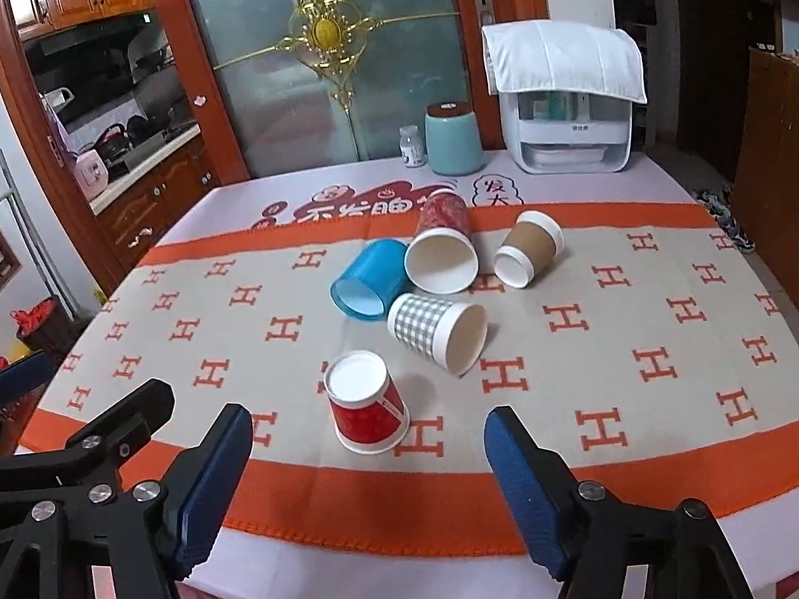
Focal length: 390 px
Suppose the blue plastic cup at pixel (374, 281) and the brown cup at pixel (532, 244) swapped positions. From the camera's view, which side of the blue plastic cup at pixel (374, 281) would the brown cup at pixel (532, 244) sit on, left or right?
Left
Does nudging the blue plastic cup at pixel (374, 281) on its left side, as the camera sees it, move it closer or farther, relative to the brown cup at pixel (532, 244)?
Closer
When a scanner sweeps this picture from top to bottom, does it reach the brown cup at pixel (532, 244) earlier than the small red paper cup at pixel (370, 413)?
Yes
